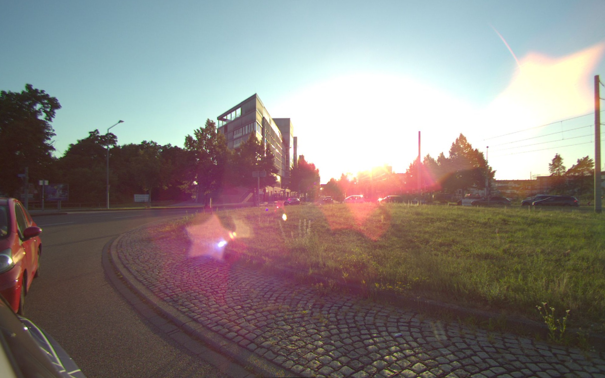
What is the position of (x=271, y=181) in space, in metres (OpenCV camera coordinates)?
(-4.48, -0.97, 53.14)

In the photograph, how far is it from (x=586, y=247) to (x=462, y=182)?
6889 centimetres

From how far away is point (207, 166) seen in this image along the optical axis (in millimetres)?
45015

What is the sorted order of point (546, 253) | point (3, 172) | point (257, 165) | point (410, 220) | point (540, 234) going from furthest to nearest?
point (257, 165), point (3, 172), point (410, 220), point (540, 234), point (546, 253)

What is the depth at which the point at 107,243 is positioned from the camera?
9.77 meters

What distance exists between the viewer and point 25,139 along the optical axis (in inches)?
1491

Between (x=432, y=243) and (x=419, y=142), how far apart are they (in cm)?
3210

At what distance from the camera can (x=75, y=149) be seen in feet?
199

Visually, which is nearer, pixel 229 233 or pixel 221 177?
pixel 229 233

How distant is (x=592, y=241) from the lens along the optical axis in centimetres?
703

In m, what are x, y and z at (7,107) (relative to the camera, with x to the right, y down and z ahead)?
(-35.61, -9.54, 38.50)

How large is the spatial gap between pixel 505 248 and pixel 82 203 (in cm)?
5703

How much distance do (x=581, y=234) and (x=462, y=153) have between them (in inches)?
2638

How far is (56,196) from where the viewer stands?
47088 millimetres

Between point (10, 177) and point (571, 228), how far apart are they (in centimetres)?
5380

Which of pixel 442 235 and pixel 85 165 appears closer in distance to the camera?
pixel 442 235

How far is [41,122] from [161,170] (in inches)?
845

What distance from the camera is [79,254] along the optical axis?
25.7 feet

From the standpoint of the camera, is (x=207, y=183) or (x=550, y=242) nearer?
(x=550, y=242)

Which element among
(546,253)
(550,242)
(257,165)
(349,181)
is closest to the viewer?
(546,253)

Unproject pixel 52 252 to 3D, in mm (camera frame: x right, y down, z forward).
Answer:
(-6360, 1631, 8143)

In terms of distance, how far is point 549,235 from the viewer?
26.1 ft

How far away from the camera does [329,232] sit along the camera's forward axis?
31.7ft
